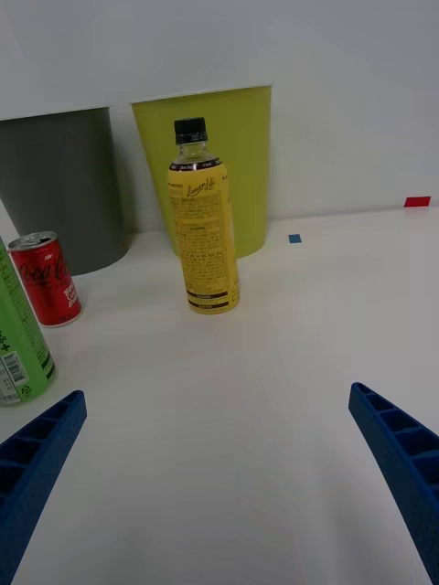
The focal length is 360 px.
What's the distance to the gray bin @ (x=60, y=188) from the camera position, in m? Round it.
0.49 metres
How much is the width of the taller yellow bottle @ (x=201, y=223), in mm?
64 millimetres
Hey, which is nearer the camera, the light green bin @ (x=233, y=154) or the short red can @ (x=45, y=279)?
The short red can
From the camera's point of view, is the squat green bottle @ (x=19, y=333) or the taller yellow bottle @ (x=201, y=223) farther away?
The taller yellow bottle
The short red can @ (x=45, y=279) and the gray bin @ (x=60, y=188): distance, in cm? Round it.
16 centimetres
